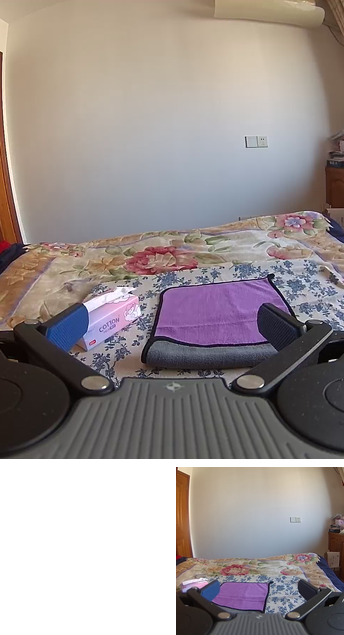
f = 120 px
What margin of depth does the point at [300, 529] have over the point at [241, 587]? -> 1.19 m behind.
Where along the depth axis is the point at [250, 481], counting from the camera? -> Close to 1.77 m.
Compare the depth of the point at [231, 471] and the towel seen at [243, 595]; which is closer to the camera? -> The towel seen at [243, 595], it seems.
Compute the depth of the point at [275, 533] in camera coordinates. -> Roughly 1.90 m from the viewpoint.
I'd like the distance from the camera to the point at [205, 497]. -> Around 1.90 m.
Give the depth of the point at [309, 513] relative to the camera. -> The point at [309, 513] sits about 1.77 m away.
Judging from the image, how far is the point at [231, 471] from the towel seen at [243, 595]? -> ~2.09 m
